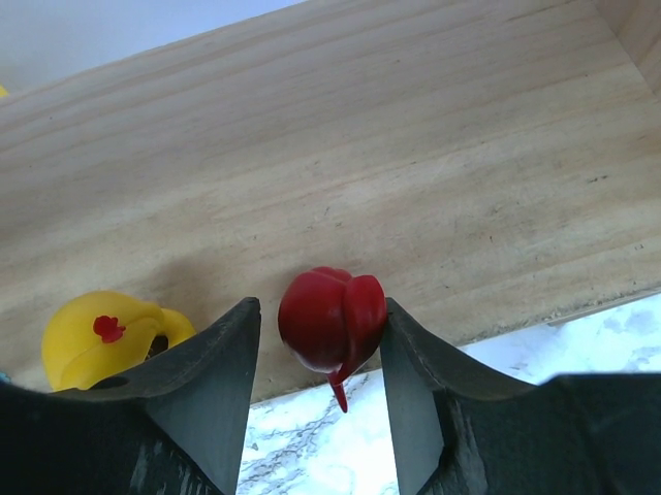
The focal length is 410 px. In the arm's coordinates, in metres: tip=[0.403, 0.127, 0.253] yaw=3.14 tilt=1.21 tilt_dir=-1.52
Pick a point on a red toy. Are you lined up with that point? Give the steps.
Red toy: at (334, 314)
Spot straight below the gripper: (316, 303)
Offset right in the image ≈ 0.009 m
Offset up in the image ≈ -0.008 m
Image right, in the arm's axes = (cos(yaw), sin(yaw)) = (cos(3.14), sin(3.14)) = (-1.000, 0.002)
Image up, in the arm's axes = (-sin(yaw), cos(yaw)) = (-0.002, -1.000)
Move = offset right × image right + offset up × image up = 0.009 × (-1.000, 0.002) + (-0.008) × (-0.002, -1.000) = (-0.009, 0.008) m
New position = tip + move = (0.403, 0.127) + (-0.009, 0.008) = (0.394, 0.135) m
Length of the move = √((-0.009)² + 0.008²) = 0.012 m
Lined up (within 0.02 m)? 0.012 < 0.02, so yes
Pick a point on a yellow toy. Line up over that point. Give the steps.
Yellow toy: at (101, 334)
Spot straight below the gripper: (316, 303)
Offset right in the image ≈ -0.061 m
Offset up in the image ≈ -0.013 m
Image right, in the arm's axes = (cos(yaw), sin(yaw)) = (cos(3.14), sin(3.14)) = (-1.000, 0.002)
Image up, in the arm's axes = (-sin(yaw), cos(yaw)) = (-0.002, -1.000)
Move = offset right × image right + offset up × image up = -0.061 × (-1.000, 0.002) + (-0.013) × (-0.002, -1.000) = (0.061, 0.013) m
New position = tip + move = (0.403, 0.127) + (0.061, 0.013) = (0.464, 0.140) m
Length of the move = √(0.061² + 0.013²) = 0.062 m
Lined up to begin with (within 0.02 m)? 0.062 ≥ 0.02, so no
